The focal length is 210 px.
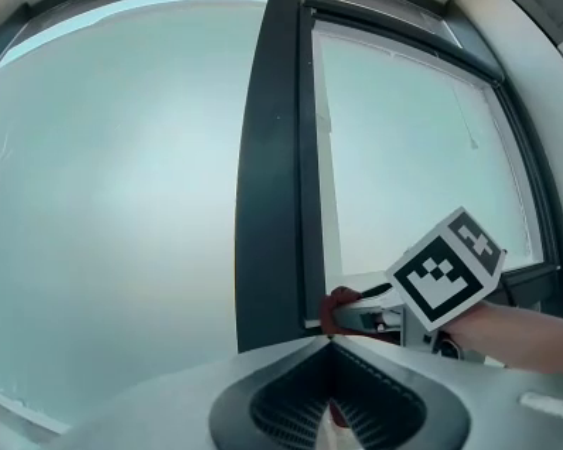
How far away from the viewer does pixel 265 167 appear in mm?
302

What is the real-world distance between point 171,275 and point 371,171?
0.451 m

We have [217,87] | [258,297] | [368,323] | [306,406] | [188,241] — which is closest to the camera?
[306,406]

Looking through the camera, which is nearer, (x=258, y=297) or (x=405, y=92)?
(x=258, y=297)

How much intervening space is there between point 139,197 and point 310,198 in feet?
1.106

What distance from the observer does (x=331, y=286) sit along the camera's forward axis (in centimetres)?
36.8

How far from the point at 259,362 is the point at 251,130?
31.6cm

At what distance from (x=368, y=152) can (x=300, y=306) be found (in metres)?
0.386

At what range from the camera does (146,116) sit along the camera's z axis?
1.513ft

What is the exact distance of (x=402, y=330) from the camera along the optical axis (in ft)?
0.552

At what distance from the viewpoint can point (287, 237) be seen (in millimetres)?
273

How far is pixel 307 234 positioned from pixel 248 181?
0.363 ft

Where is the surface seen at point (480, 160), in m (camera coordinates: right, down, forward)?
(0.623, -0.219, 0.494)

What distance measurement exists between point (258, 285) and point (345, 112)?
1.548 feet

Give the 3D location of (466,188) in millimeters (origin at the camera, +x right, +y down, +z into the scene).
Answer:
(501, -107, 454)

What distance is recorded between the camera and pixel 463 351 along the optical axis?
0.440 ft

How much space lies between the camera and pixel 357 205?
0.420 metres

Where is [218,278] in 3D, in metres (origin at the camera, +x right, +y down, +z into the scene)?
(-0.109, 0.089, 0.361)

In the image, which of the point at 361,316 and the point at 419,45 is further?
the point at 419,45

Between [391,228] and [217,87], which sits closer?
[391,228]

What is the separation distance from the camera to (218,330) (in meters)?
0.334

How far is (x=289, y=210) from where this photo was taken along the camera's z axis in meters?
0.284

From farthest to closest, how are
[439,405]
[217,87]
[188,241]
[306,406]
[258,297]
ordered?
[217,87]
[188,241]
[258,297]
[306,406]
[439,405]
